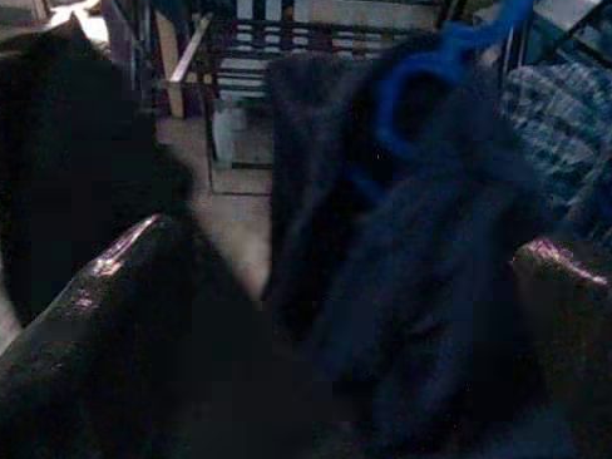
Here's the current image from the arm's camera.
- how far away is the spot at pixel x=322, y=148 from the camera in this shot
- Roughly 0.287 metres
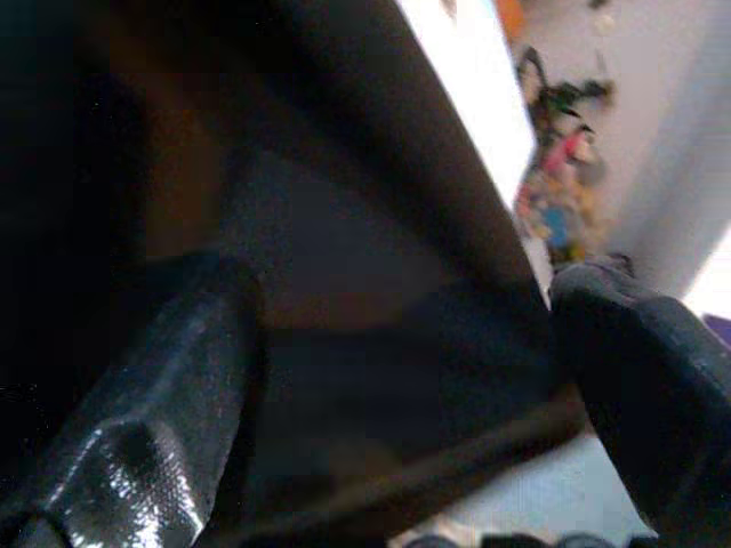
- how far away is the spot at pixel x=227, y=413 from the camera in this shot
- Roughly 0.075 metres
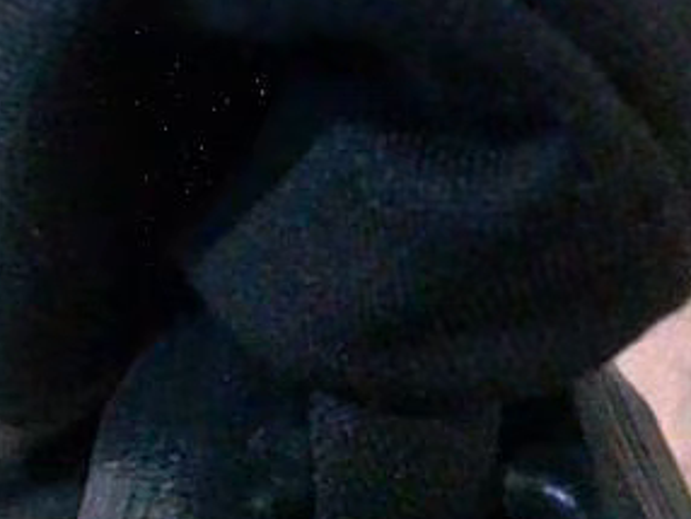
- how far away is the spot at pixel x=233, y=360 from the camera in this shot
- Roughly 0.066 metres
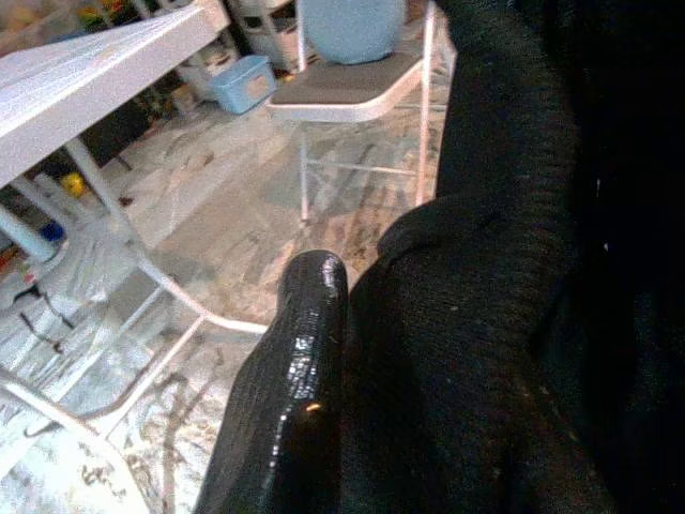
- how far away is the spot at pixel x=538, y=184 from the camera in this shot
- Roughly 0.065 metres
